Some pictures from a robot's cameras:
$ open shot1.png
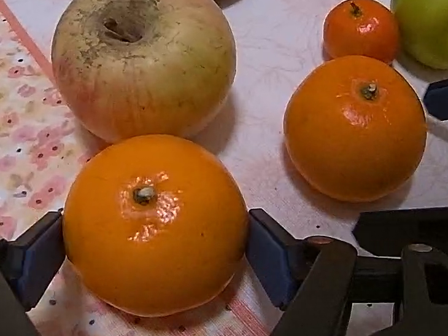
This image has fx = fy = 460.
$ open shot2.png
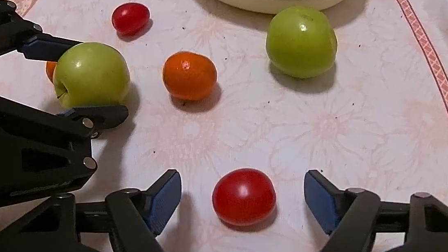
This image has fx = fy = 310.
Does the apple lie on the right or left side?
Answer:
Right.
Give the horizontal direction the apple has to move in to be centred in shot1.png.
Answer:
Left.
